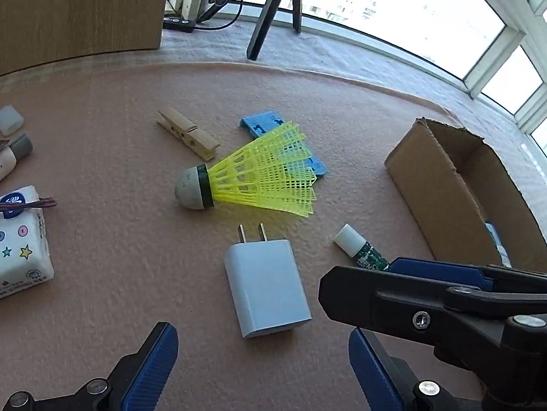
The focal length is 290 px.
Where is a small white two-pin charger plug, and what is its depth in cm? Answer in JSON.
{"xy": [263, 274], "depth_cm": 14.7}
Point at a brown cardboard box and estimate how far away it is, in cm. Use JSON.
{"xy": [452, 179], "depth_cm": 19.3}
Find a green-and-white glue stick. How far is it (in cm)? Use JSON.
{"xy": [348, 239], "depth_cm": 19.0}
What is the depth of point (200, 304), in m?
0.152
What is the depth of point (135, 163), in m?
0.182
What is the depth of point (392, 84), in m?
0.419
